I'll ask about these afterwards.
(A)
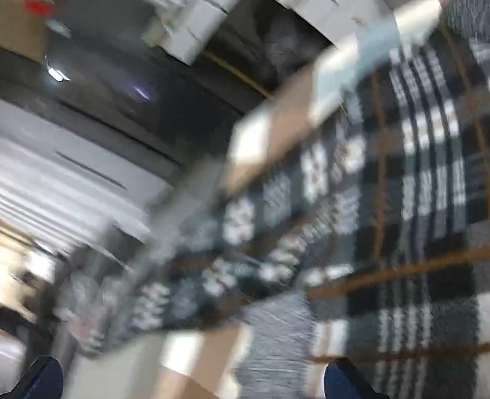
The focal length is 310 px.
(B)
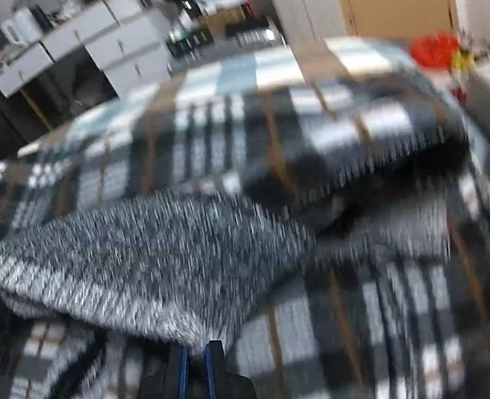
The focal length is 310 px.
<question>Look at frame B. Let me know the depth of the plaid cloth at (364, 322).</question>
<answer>The plaid cloth at (364, 322) is at a depth of 0.5ft.</answer>
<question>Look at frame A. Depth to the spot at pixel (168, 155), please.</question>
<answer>Measured from the camera, the spot at pixel (168, 155) is 7.5ft away.</answer>
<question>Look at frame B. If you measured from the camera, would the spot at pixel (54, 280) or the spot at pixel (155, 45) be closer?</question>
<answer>Between the spot at pixel (54, 280) and the spot at pixel (155, 45), the lens is nearest to the spot at pixel (54, 280).</answer>
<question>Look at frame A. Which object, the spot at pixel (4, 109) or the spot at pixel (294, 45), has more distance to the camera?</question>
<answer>Of the two, the spot at pixel (4, 109) and the spot at pixel (294, 45), the farther is the spot at pixel (4, 109).</answer>
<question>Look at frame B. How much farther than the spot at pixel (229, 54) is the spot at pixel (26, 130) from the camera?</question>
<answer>With the spot at pixel (229, 54) set to zero depth, the spot at pixel (26, 130) sits at 1.3ft.</answer>
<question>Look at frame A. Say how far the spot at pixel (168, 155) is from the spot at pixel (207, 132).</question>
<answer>Taking depth into account, the spot at pixel (168, 155) and the spot at pixel (207, 132) are 1.7ft apart.</answer>
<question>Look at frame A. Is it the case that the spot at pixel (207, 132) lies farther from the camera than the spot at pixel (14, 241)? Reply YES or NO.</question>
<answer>NO</answer>
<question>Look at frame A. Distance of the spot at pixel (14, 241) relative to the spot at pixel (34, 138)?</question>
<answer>Measured point to point, the spot at pixel (34, 138) and the spot at pixel (14, 241) are 4.1ft apart.</answer>
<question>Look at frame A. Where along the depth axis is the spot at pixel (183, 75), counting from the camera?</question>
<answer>The depth at the spot at pixel (183, 75) is 5.1ft.</answer>
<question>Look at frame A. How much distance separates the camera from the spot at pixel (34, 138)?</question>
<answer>The spot at pixel (34, 138) is at a depth of 8.0ft.</answer>
